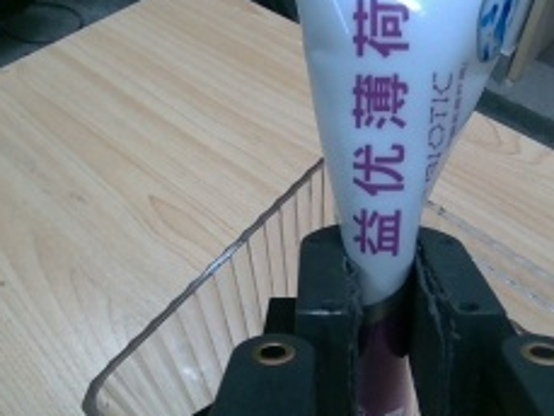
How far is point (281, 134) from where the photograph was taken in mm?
319

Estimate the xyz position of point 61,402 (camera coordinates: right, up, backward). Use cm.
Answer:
(-8.6, -7.9, -21.7)

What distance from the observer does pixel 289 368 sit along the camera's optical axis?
6.7 centimetres

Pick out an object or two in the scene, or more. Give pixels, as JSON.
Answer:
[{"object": "white tube", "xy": [397, 102]}, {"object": "clear container", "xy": [180, 347]}]

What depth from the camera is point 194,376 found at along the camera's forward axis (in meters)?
0.144

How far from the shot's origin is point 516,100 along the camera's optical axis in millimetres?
1253

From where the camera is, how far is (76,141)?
12.52 inches

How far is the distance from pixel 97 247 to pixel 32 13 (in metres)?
1.438

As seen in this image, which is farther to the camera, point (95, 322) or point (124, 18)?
point (124, 18)

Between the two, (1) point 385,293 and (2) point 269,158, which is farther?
(2) point 269,158

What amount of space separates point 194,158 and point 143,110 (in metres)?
0.055

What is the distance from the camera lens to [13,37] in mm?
1418

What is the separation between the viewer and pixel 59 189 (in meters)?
0.294

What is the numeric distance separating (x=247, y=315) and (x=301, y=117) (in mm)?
200

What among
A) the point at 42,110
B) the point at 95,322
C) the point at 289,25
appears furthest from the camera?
the point at 289,25

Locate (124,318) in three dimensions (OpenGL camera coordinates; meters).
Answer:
(-0.067, -0.050, -0.240)

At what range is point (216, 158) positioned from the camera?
0.307 m

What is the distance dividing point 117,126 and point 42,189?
0.058 meters
